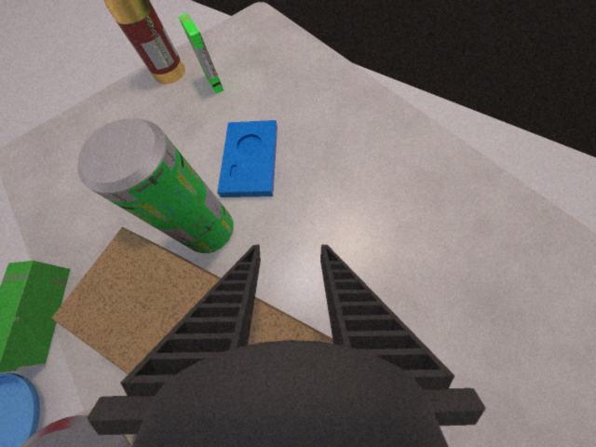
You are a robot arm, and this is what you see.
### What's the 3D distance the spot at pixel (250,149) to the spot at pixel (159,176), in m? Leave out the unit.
0.162

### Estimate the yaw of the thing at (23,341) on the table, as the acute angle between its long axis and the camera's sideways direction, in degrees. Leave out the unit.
85

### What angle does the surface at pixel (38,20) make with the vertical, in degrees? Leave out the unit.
90

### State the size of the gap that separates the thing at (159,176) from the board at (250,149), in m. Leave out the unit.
0.013

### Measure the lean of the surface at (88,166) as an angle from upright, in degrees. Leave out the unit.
90

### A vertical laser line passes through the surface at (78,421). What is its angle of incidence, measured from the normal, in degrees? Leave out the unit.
45

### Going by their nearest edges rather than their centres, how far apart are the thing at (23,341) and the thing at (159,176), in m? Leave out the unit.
0.124

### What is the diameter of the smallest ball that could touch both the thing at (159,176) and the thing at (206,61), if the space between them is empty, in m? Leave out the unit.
0.171

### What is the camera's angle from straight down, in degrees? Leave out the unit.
22

